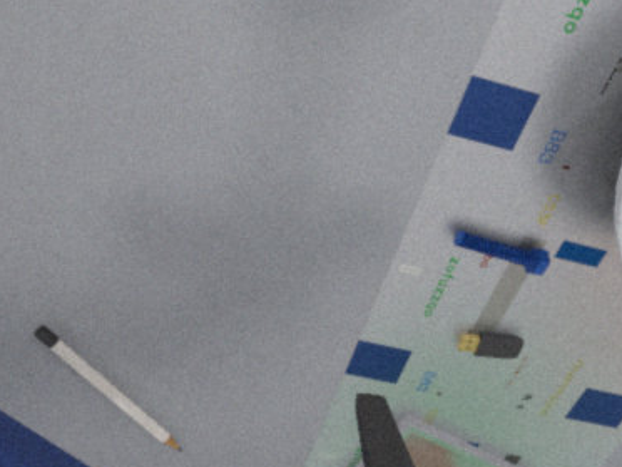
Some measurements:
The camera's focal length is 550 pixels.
lateral offset of the bolt from the gripper fingers? Report lengths in inches. Answer in a sentence.
In the left-right direction, the bolt is displaced from the claw by 6.5 in right.
Where's the pencil relative to the claw, left or right? Answer in a sentence.
For alignment with the pencil, the direction of travel is left.
Is the gripper currently to the right of the tray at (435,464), so that it must move left? Write 1 for yes and 0 for no.
0
